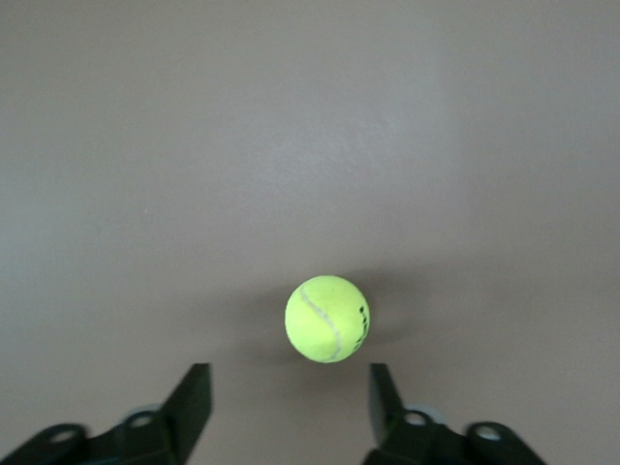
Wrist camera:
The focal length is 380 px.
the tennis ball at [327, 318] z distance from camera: 26.1 centimeters
